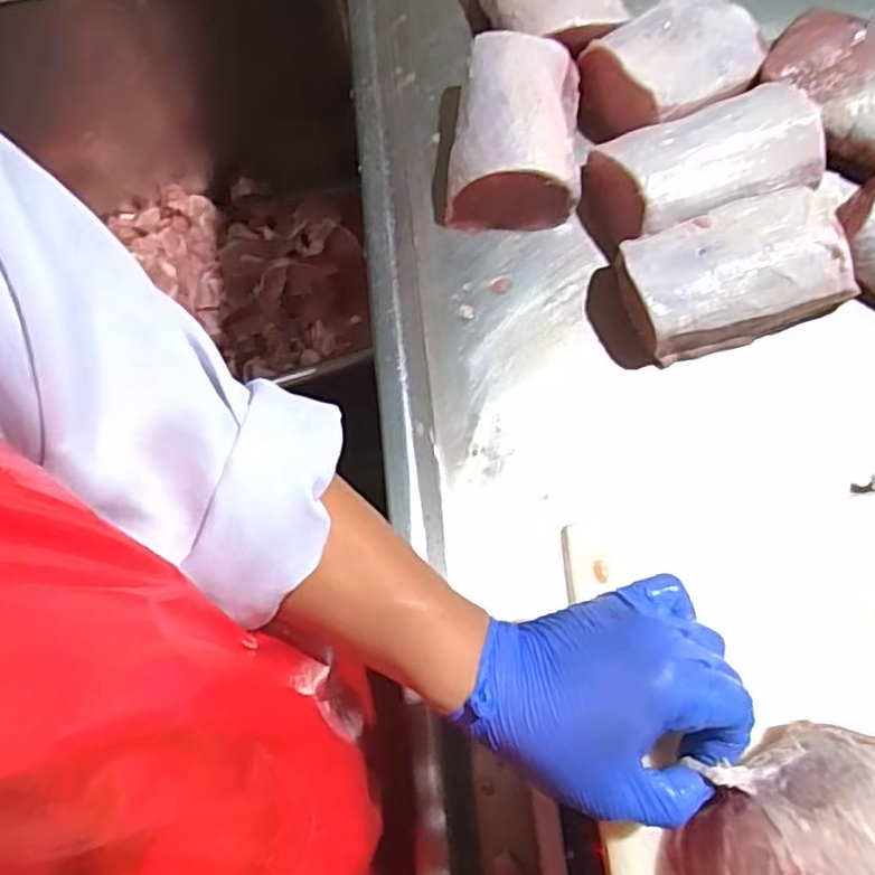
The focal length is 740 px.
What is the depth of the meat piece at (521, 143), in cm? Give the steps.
Edge pixels: (509, 31), (509, 230)
Real size ≈ 18.1 cm
Size in pixels = 230 - 31 = 199 px
Distance from the camera = focal length * real size / size in pixels = 740 * 18.1 / 199 = 67.3 cm
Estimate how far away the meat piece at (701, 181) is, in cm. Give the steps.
Edge pixels: (578, 211), (821, 123)
Real size ≈ 22.9 cm
Size in pixels = sqrt((821 - 578)^2 + (211 - 123)^2) = 258 px
Distance from the camera = focal length * real size / size in pixels = 740 * 22.9 / 258 = 65.7 cm
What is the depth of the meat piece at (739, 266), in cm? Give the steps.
Edge pixels: (592, 328), (844, 233)
Real size ≈ 22.0 cm
Size in pixels = sqrt((844 - 592)^2 + (328 - 233)^2) = 269 px
Distance from the camera = focal length * real size / size in pixels = 740 * 22.0 / 269 = 60.5 cm
